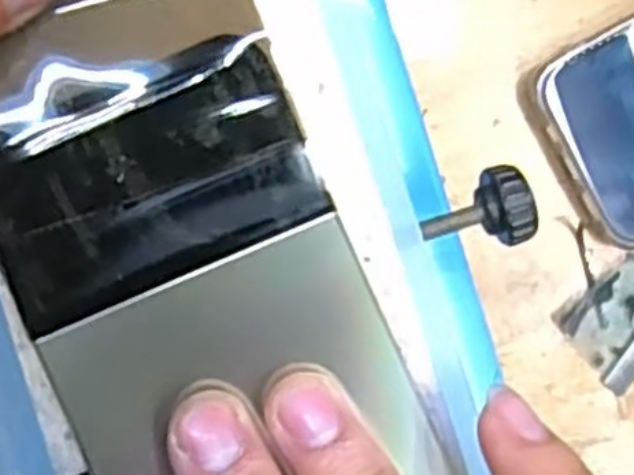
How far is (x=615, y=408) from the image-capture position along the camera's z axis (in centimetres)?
34.7

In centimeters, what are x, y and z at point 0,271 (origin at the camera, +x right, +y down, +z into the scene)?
(-6.4, 0.7, 19.1)

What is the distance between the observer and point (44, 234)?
0.19 m

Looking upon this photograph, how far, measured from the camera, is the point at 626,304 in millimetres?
343

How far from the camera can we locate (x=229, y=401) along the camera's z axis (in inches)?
7.62

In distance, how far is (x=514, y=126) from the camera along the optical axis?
335mm

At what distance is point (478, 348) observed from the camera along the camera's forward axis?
0.864 feet

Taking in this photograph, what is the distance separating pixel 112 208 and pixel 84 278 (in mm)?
15

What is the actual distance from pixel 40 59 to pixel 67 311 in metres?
0.05

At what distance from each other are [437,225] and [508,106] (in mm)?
133

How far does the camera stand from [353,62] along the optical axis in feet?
0.82

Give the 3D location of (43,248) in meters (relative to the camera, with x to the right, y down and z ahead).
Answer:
(-0.055, 0.002, 0.190)

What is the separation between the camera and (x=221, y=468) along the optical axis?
7.30 inches

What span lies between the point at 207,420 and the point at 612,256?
20.0cm

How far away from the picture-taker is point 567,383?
34.5 cm

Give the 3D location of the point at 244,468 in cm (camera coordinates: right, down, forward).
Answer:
(-1.4, 4.4, 18.6)

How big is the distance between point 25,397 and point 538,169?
0.20 metres

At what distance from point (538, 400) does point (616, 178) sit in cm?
8.5
